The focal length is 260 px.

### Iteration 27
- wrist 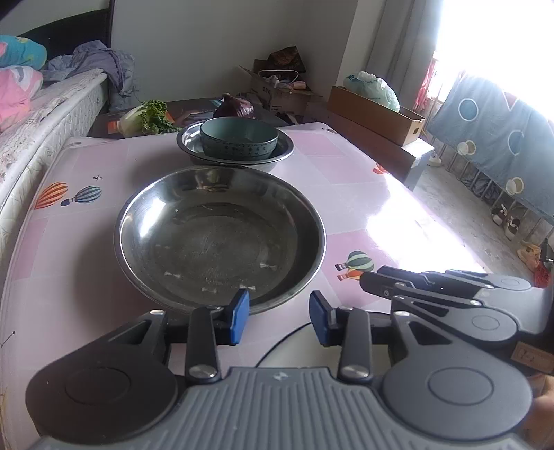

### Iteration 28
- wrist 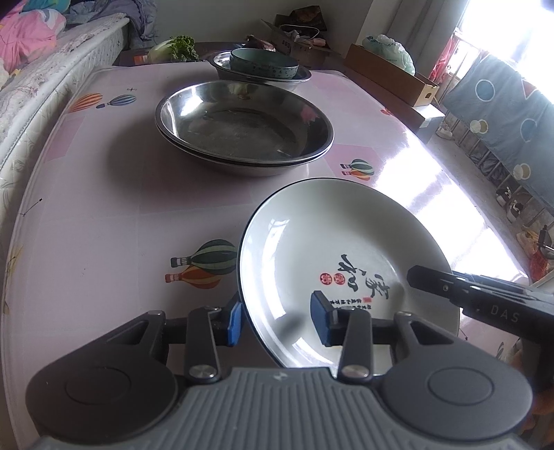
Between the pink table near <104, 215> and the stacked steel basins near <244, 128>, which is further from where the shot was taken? The stacked steel basins.
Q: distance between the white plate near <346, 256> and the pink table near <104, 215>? About 0.21 m.
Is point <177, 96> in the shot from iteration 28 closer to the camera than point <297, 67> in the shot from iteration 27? Yes.
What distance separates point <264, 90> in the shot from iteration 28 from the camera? About 0.31 m.
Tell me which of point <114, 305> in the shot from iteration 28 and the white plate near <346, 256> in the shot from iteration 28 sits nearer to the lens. Point <114, 305> in the shot from iteration 28.
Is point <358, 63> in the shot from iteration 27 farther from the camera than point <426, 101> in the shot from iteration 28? Yes.
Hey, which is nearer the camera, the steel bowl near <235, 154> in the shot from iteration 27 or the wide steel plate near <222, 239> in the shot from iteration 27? The wide steel plate.
